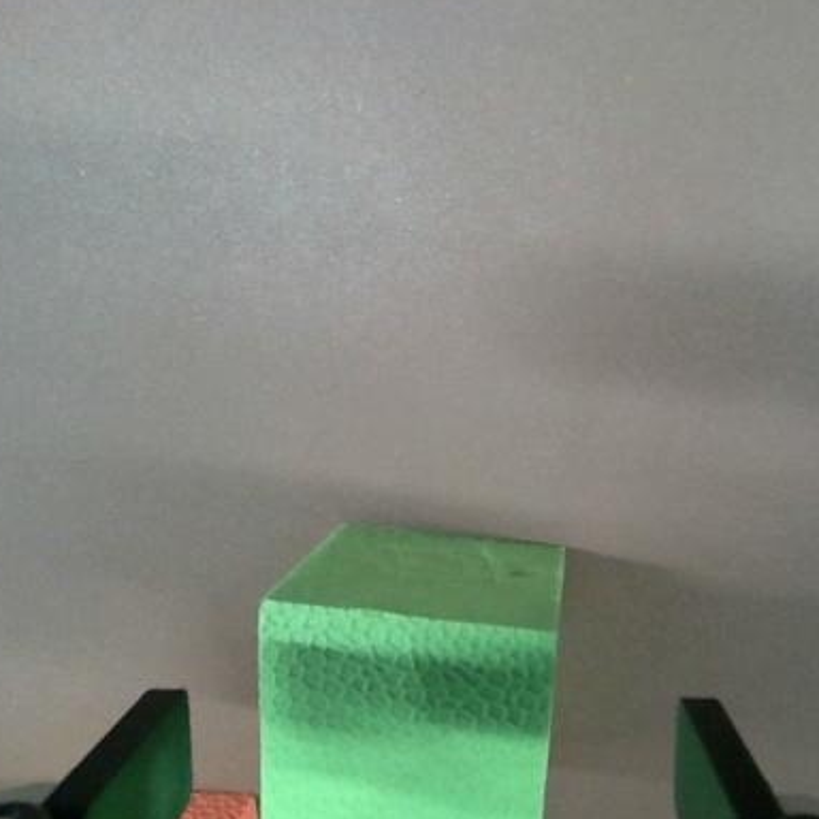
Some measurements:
What does the arm have to do, in the gripper's frame, to bring its fingertips to the green block near (406, 668)? Answer in mm. A rough figure will do. Tell me briefly.
Head 6 mm to the left, 14 mm up and 3 mm forward.
